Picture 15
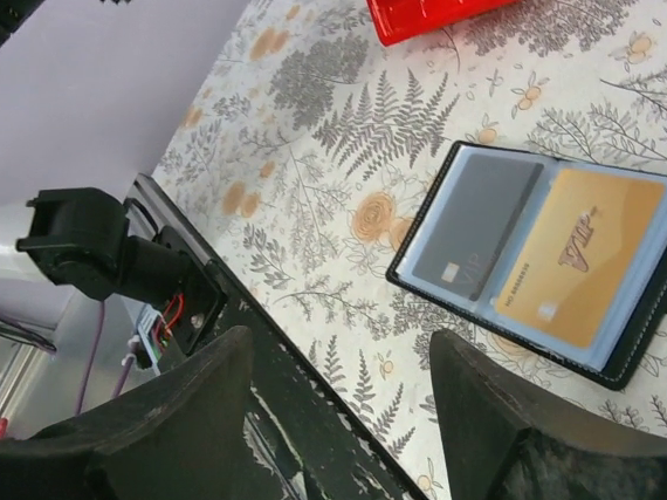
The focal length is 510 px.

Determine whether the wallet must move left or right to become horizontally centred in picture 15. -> left
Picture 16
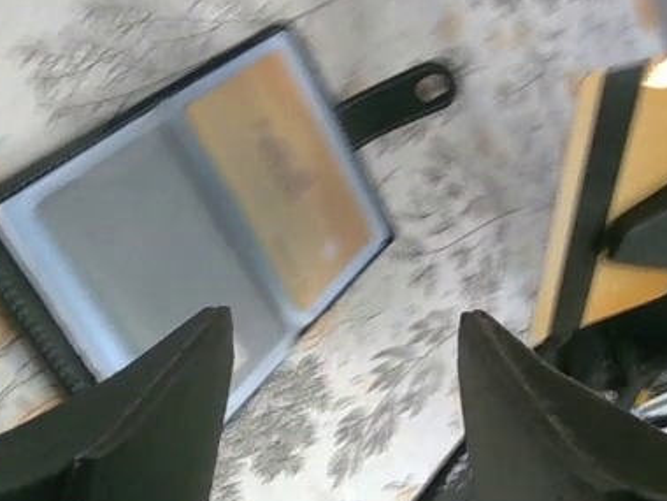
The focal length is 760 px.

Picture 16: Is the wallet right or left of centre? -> left
